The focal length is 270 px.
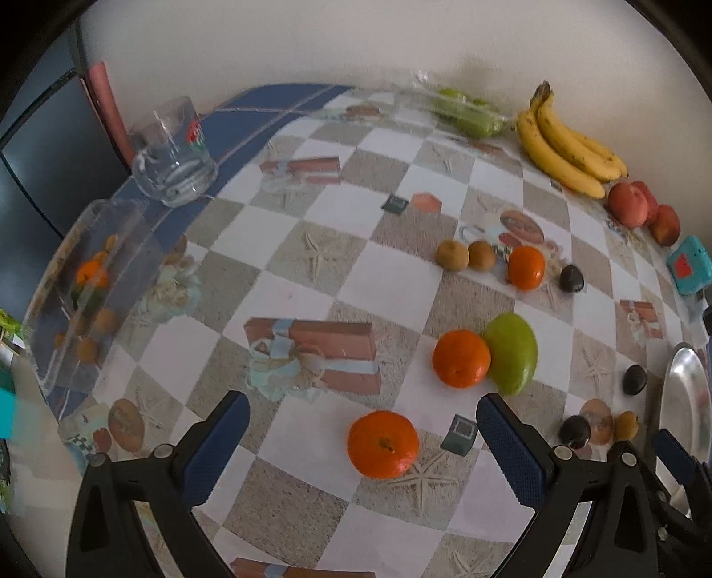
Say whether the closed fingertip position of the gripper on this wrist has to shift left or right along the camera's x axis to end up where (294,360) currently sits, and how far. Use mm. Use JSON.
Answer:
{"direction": "left", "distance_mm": 45}

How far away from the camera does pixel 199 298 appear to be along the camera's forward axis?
0.201 meters

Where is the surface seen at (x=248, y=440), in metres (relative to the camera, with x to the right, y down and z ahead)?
(-0.074, 0.085, 0.156)

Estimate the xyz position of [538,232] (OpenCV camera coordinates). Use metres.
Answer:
(0.187, -0.085, 0.236)

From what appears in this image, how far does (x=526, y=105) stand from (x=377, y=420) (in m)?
0.528

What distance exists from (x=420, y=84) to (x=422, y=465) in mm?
524

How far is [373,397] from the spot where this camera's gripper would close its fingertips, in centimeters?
4.5

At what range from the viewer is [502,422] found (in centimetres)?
8.3

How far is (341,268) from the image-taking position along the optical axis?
21.3 centimetres

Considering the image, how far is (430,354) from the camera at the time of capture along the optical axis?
0.601ft

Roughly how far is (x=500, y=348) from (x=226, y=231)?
0.251 meters

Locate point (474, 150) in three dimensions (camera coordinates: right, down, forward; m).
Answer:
(0.149, -0.213, 0.291)

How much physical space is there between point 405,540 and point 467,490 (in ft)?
0.174

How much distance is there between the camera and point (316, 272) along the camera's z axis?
0.211m

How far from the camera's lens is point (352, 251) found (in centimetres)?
22.0

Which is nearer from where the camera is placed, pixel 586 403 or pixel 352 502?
pixel 352 502

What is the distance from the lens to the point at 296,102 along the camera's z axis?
0.370m

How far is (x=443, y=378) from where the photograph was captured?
0.524ft

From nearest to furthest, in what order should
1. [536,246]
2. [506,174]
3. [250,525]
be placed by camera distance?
[250,525] → [536,246] → [506,174]

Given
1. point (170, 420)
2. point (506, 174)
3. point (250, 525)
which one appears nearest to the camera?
point (250, 525)

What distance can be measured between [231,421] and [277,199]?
0.225 meters

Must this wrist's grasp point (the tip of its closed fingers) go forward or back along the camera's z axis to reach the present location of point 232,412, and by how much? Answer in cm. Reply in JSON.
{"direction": "back", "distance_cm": 4.1}

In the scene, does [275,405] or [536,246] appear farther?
[536,246]

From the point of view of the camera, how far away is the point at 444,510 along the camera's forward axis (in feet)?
0.448

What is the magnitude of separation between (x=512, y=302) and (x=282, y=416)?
19.6cm

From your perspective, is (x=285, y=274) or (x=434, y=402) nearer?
(x=434, y=402)

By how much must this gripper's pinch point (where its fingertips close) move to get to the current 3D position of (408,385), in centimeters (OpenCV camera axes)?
(3.2, 1.3, 4.3)
